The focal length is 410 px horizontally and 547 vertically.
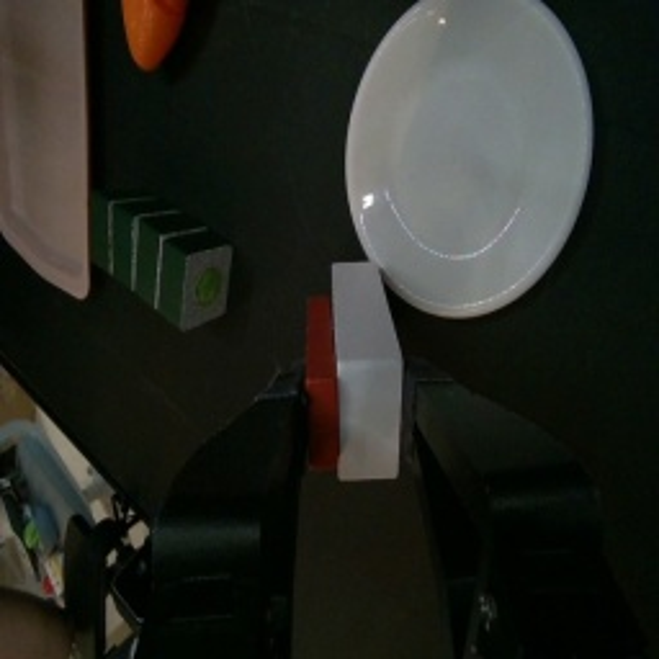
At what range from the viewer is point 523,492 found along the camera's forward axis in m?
0.072

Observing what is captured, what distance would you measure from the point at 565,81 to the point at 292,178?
122 mm

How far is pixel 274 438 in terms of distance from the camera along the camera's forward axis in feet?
0.303

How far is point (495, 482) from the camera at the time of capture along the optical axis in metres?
0.073

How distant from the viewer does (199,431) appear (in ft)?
0.919

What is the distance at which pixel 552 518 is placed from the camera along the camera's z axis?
0.233 feet

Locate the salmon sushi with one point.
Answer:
(366, 348)

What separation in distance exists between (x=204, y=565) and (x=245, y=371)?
0.178 m

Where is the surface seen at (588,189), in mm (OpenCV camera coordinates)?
(89, -36, 139)

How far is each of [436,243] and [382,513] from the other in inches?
4.31

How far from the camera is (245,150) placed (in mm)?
219

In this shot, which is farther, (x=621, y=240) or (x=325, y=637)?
(x=325, y=637)

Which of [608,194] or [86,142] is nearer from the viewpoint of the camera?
[608,194]

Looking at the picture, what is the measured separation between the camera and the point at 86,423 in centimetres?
37.2

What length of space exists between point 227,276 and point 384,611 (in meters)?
0.166

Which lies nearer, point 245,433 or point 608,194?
point 245,433

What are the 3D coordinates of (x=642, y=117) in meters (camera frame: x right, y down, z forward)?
(0.100, -0.051, 0.129)

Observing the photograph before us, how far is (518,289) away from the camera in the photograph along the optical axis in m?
0.149
